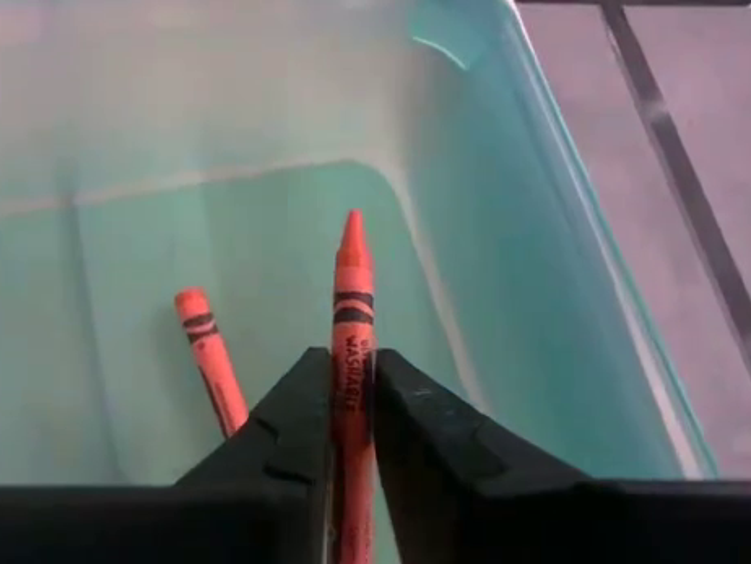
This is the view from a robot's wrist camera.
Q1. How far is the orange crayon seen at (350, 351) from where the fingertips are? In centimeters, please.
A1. 1.4 centimeters.

